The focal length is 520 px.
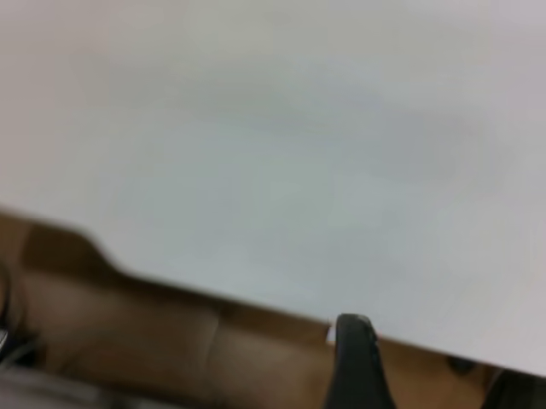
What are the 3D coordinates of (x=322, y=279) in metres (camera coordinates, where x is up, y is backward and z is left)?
(-0.060, -0.444, -0.047)

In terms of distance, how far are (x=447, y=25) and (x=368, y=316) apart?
0.921 feet

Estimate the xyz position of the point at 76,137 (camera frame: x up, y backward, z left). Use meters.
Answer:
(0.065, -0.476, 0.175)

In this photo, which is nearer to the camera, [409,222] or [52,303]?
[409,222]

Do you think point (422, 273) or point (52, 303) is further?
point (52, 303)

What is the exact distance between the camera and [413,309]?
17.19 inches

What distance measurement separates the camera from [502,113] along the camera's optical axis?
47.2 cm

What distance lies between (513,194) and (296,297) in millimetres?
210

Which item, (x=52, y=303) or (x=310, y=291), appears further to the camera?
(x=52, y=303)

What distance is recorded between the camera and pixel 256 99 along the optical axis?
480 millimetres

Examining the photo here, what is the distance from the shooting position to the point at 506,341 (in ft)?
1.410

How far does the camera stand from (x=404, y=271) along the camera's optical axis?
444mm

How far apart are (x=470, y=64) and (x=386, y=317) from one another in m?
0.245

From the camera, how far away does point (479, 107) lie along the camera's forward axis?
0.474 m

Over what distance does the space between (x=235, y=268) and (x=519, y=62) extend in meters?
0.321

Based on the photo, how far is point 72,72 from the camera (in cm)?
49.0

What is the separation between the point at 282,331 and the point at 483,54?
0.342m

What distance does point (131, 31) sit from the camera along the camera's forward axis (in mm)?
497

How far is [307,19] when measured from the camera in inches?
19.49

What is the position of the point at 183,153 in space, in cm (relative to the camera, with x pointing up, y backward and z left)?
(5.0, -47.0, 7.7)

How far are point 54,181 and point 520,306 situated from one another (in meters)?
0.416
